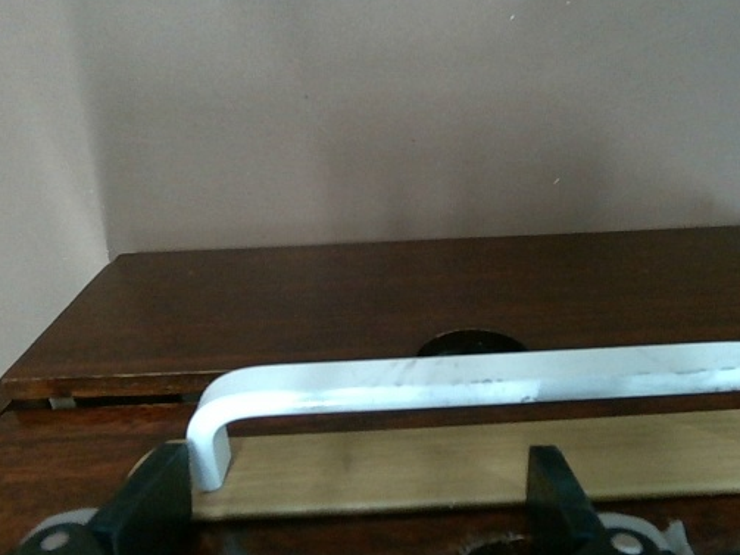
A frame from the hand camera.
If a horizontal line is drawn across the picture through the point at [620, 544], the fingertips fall above it.
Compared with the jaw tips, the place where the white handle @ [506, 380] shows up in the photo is higher.
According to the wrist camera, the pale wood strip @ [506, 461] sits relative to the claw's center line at 0.9 centimetres up.
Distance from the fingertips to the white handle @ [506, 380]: 5.8 centimetres.
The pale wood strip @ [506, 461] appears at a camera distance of 15.4 centimetres.
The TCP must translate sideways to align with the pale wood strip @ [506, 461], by 4.1 centimetres right.
